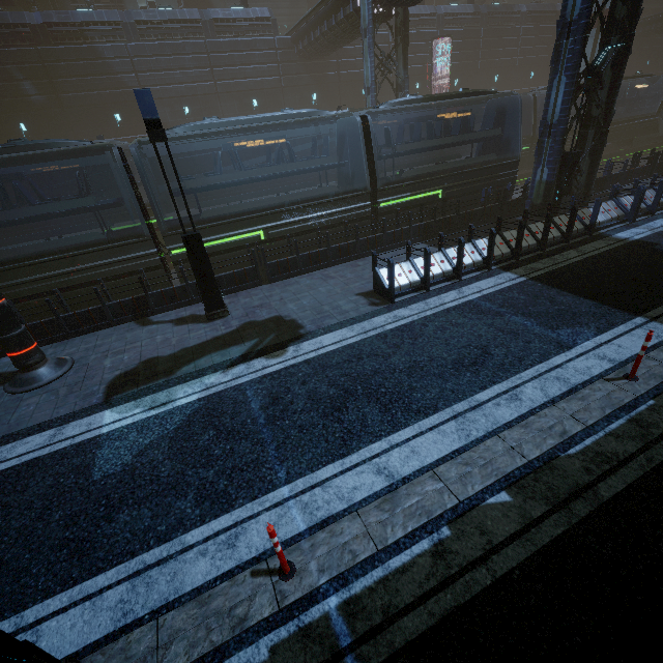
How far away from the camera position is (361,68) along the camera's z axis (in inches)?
1312

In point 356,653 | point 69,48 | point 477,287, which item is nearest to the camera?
point 356,653

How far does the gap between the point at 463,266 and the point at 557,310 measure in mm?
3034

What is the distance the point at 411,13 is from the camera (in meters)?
33.5

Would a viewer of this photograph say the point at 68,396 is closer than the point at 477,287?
Yes

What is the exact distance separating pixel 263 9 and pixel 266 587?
132 ft

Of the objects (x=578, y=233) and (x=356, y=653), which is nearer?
(x=356, y=653)

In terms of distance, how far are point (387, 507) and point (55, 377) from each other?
27.6ft

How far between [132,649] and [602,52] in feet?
61.6

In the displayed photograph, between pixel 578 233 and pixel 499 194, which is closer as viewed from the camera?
pixel 578 233

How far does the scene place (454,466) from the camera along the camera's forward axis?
4.80 meters

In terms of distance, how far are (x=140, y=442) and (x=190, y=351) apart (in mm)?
2901

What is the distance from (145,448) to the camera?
5840 millimetres

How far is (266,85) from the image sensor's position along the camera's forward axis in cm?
3055

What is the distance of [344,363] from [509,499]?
12.7ft

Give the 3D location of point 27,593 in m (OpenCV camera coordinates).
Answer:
(-3.72, 3.20, 4.05)

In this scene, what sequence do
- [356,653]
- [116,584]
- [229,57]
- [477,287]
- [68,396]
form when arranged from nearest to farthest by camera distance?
[356,653] < [116,584] < [68,396] < [477,287] < [229,57]

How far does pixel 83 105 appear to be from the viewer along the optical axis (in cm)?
2611

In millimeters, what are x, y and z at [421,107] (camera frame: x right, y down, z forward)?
(10137, -25371, 37500)

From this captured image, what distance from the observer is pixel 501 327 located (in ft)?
25.2

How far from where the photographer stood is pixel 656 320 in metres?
7.23

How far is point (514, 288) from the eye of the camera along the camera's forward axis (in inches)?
364

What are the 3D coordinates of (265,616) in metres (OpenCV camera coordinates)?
(-0.71, 3.06, 3.56)
